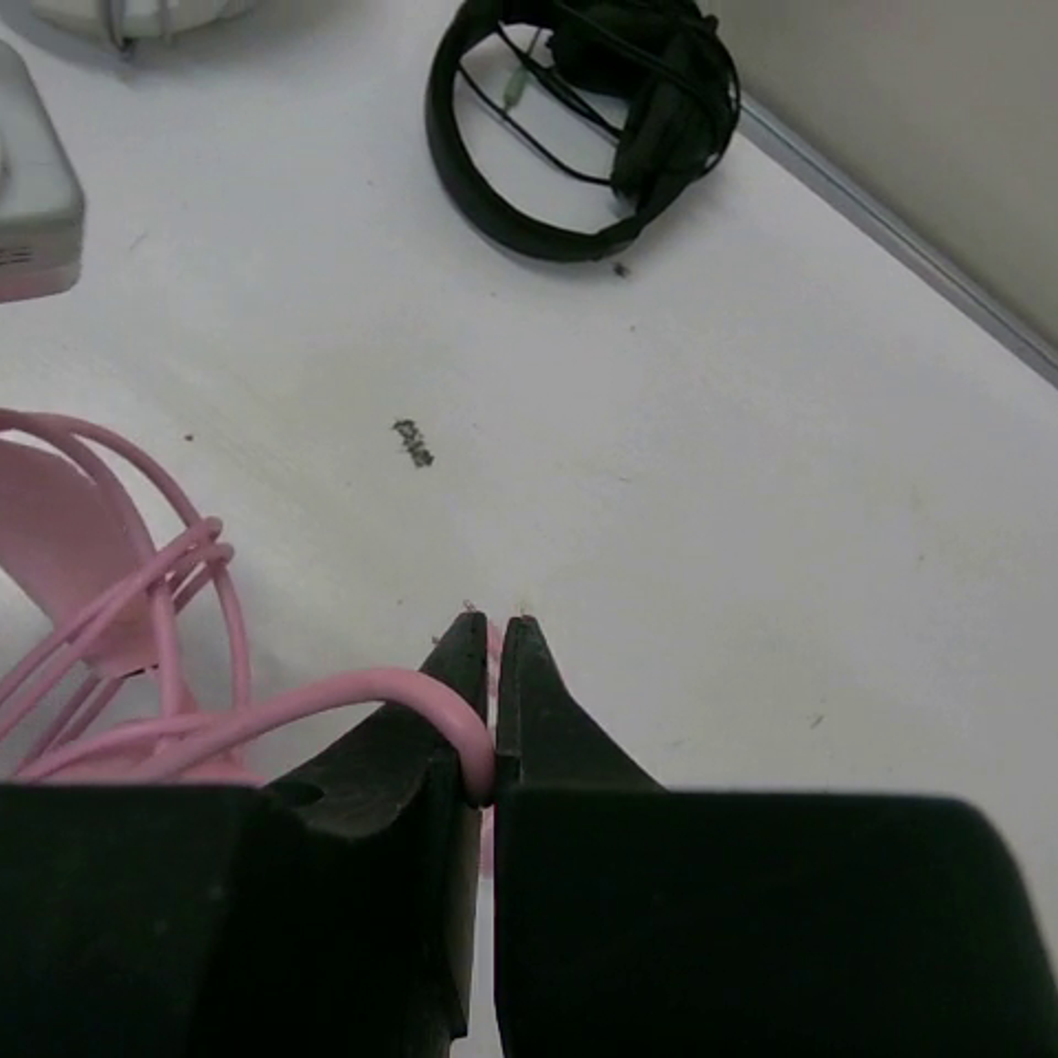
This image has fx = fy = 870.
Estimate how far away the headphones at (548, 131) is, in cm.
48.9
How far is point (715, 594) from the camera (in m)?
0.472
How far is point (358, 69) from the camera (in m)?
0.502
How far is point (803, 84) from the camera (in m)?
0.569
